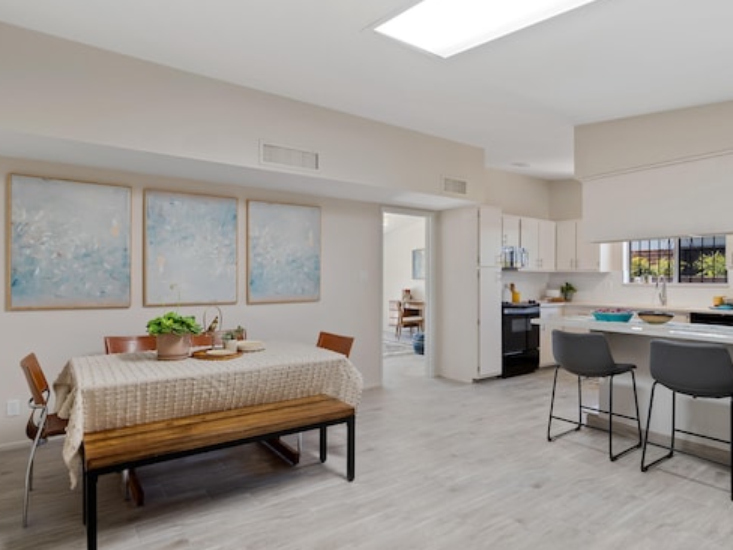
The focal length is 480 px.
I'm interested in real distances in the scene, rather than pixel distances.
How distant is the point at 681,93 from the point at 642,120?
53 cm

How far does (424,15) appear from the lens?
2.77m

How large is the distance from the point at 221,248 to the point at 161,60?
1667mm

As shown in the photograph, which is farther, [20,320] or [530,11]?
[20,320]

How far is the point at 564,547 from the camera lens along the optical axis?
2.33 metres

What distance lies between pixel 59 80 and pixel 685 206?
193 inches

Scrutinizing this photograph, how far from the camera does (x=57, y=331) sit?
12.2 feet

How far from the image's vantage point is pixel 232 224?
4514 millimetres

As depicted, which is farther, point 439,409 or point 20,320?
point 439,409

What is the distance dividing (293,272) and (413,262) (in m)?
6.38

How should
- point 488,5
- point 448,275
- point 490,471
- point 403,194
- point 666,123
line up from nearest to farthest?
point 488,5
point 490,471
point 666,123
point 403,194
point 448,275

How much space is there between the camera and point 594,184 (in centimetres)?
474

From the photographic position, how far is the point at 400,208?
5920mm

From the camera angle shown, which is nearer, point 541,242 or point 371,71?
point 371,71

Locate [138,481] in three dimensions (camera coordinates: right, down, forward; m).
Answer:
(-1.42, 1.29, 2.94)

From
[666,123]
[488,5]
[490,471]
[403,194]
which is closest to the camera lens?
[488,5]

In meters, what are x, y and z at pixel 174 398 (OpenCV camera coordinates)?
(-1.08, 0.70, 2.67)

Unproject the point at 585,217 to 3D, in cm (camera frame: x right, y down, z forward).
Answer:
(221, -59, 484)

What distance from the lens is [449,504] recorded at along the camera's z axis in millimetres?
2750

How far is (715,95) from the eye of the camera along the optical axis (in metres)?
3.82

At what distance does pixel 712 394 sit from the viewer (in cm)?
297

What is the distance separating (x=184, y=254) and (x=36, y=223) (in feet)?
3.63

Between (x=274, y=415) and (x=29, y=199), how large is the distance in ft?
8.34
